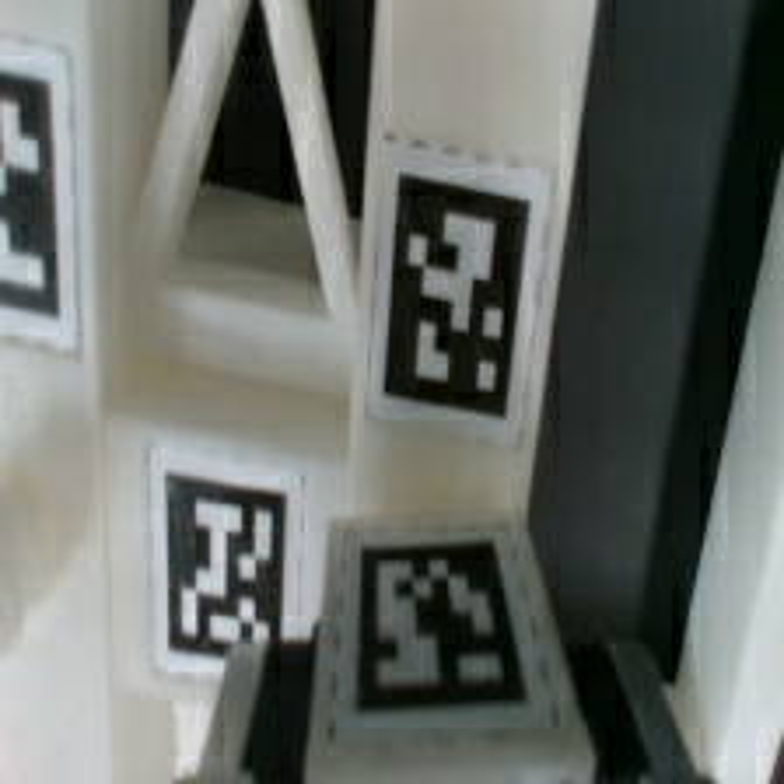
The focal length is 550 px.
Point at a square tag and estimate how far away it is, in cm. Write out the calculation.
Pixel: (460, 239)
Edge pixels: (376, 283), (532, 302)
Apparent size = sqrt((532 - 376)^2 + (302 - 283)^2) = 157 px
True size: about 2.2 cm
Distance = focal length * true size / apparent size = 550 * 2.2 / 157 = 7.7 cm
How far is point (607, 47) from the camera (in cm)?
16.9
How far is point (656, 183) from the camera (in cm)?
17.9
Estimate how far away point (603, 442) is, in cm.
19.9
